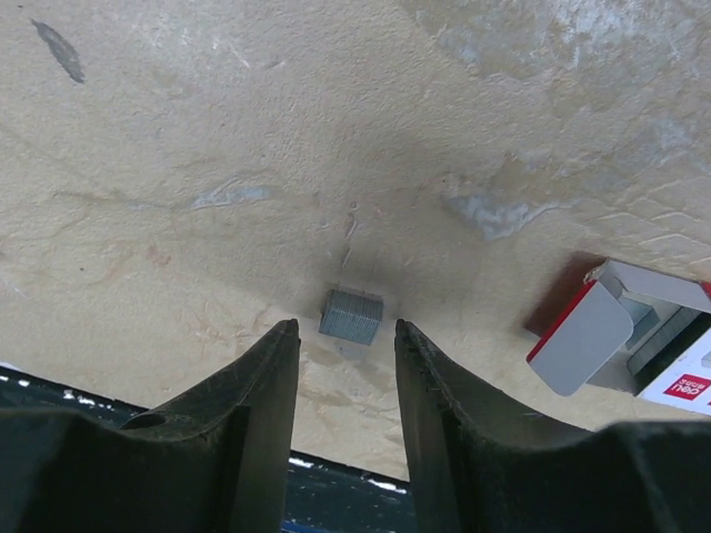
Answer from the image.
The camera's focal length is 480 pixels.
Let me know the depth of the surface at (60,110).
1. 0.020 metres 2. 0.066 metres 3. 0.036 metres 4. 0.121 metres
4
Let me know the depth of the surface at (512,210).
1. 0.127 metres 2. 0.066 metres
1
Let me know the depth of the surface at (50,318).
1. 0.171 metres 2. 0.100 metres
1
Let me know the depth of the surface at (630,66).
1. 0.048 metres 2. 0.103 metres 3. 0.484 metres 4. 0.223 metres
2
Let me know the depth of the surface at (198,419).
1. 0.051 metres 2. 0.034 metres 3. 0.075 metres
3
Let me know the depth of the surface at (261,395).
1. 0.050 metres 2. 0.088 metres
2
